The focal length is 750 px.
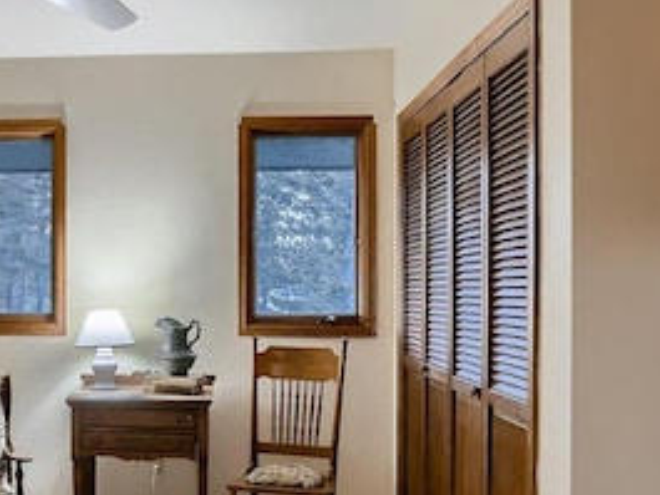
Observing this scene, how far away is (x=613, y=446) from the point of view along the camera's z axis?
2.00 metres

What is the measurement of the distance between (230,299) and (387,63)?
1.48 m

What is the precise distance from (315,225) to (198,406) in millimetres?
1246

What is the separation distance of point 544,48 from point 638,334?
807mm

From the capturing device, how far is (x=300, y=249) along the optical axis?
4.15 m

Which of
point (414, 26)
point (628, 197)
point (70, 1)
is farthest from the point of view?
point (414, 26)

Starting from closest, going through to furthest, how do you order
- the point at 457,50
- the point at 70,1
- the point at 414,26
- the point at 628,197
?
the point at 628,197 < the point at 70,1 < the point at 457,50 < the point at 414,26

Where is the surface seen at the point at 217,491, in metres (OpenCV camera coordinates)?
(-0.60, 1.33, 3.95)

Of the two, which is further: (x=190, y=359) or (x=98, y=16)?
(x=190, y=359)

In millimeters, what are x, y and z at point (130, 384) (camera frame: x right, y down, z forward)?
(-1020, 701, 3709)

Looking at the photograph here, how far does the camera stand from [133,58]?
13.3ft

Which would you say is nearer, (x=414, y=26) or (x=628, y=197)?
(x=628, y=197)

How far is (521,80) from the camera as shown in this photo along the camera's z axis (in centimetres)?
244

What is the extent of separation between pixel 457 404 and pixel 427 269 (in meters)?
0.67

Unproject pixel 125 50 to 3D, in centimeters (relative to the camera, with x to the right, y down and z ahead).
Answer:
(-108, -102, 395)

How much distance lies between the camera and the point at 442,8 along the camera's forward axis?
334 cm

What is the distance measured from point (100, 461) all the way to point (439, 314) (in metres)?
2.00

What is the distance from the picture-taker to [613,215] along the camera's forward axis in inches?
81.1

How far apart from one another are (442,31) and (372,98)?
919 mm

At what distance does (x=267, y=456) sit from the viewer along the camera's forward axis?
3.90 m

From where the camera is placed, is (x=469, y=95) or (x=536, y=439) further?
(x=469, y=95)

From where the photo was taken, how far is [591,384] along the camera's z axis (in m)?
2.01

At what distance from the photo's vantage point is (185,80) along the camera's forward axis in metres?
4.10
